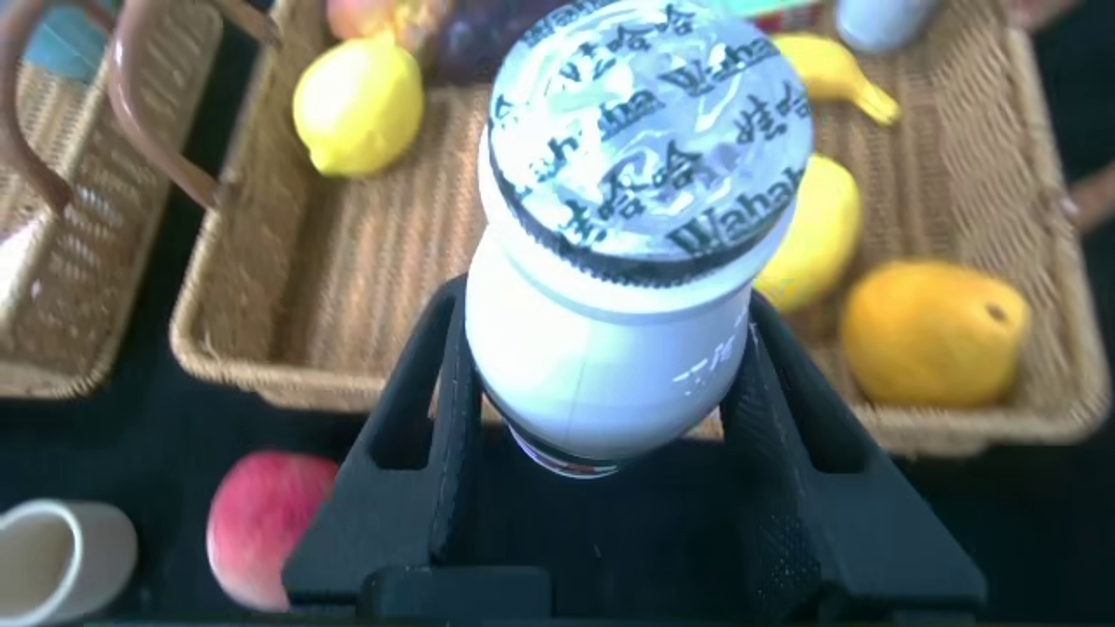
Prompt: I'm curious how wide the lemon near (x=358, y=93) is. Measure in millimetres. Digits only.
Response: 70

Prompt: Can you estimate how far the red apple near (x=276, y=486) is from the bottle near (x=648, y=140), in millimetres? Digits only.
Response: 242

